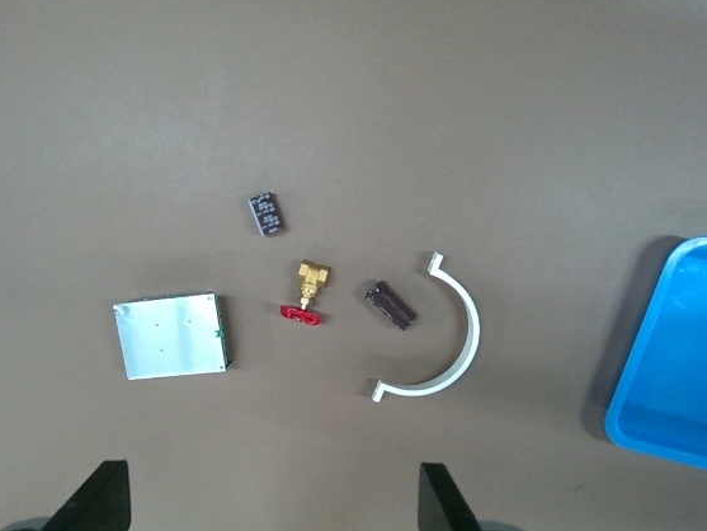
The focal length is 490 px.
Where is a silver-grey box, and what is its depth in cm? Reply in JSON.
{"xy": [171, 336], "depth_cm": 61.1}
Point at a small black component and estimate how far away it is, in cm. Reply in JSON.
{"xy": [381, 295], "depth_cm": 59.5}
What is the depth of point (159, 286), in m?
0.635
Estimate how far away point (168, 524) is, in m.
0.699
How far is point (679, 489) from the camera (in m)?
0.631
